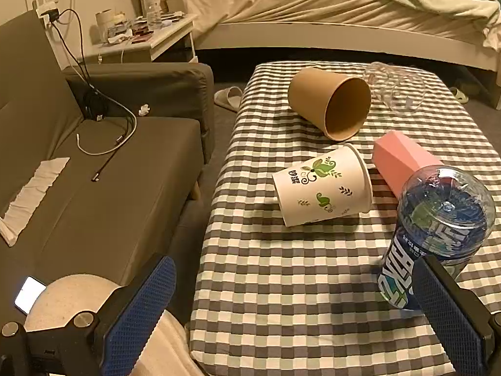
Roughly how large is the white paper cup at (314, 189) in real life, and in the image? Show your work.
Actual size ~ 8.2 cm
Opposite edges: (278, 199), (368, 175)
Size in the image = sqrt((368 - 278)**2 + (199 - 175)**2) = 93 px
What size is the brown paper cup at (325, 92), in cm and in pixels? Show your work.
Actual size ~ 11.5 cm
Opposite edges: (299, 71), (363, 122)
Size in the image = sqrt((363 - 299)**2 + (122 - 71)**2) = 82 px
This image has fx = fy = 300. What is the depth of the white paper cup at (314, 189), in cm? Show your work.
Distance = focal length * actual size / size in the image = 300 * 8.2 / 93 = 26.5 cm
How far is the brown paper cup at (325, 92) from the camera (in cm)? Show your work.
Distance = focal length * actual size / size in the image = 300 * 11.5 / 82 = 42.1 cm
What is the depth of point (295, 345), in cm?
20.5
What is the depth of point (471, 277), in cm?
24.1
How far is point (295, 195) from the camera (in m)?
0.261
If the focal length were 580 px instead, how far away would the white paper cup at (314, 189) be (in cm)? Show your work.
Distance = focal length * actual size / size in the image = 580 * 8.2 / 93 = 51.1 cm
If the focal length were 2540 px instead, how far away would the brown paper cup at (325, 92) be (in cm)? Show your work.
Distance = focal length * actual size / size in the image = 2540 * 11.5 / 82 = 356.2 cm
